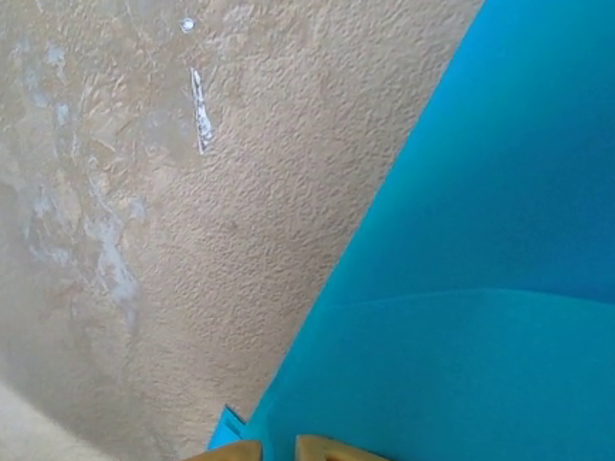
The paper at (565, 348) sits six centimetres from the camera.
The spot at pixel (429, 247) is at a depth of seven centimetres.
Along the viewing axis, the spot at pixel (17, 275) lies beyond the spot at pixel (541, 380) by eight centimetres.
